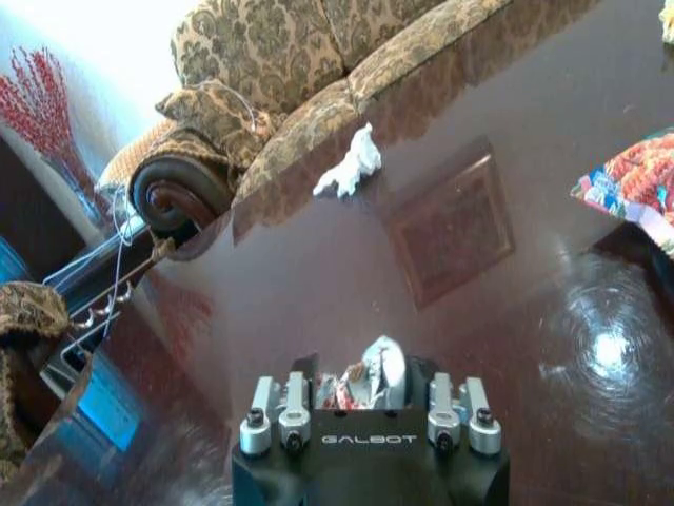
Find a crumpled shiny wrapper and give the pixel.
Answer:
(369, 376)

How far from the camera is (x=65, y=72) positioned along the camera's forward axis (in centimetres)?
191.0

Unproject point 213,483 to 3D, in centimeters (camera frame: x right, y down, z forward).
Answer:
(-9.9, 13.1, 26.6)

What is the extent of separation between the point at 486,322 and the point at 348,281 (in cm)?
15.2

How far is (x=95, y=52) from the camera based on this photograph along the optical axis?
187.9 centimetres

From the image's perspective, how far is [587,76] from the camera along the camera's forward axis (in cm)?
36.4

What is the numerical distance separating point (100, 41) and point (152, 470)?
218.2cm

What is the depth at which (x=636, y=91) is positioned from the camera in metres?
0.303

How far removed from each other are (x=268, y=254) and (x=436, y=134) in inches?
10.83

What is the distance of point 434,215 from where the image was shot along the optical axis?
345 millimetres

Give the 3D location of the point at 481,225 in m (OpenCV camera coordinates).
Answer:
(0.123, -0.022, 0.297)

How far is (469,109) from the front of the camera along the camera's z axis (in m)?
0.470

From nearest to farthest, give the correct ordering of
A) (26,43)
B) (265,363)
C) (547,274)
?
(547,274), (265,363), (26,43)

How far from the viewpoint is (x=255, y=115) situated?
1469 mm

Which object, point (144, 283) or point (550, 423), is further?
point (144, 283)

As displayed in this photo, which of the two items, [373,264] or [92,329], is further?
[92,329]

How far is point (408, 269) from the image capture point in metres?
0.311

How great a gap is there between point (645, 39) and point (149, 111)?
223.5cm
